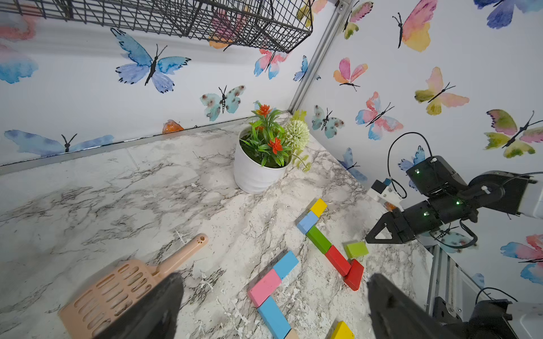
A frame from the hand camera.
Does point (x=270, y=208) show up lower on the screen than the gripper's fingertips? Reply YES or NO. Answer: NO.
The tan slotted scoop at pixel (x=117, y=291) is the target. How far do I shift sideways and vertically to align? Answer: Left by 0.213m and down by 0.163m.
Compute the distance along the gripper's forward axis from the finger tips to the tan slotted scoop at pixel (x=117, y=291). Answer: 0.100m.
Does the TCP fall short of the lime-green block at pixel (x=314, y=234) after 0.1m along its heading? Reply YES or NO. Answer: YES.
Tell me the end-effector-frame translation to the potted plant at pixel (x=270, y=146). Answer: Left by 0.007m, down by 0.038m and forward by 0.293m.
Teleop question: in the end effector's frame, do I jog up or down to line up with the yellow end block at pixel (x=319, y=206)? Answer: Down.
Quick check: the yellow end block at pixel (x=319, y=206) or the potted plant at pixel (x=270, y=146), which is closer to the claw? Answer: The potted plant.
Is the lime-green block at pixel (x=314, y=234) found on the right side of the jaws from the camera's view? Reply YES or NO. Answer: YES.
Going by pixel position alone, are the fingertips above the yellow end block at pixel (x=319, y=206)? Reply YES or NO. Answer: NO.
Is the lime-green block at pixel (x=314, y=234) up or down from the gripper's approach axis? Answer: Down.
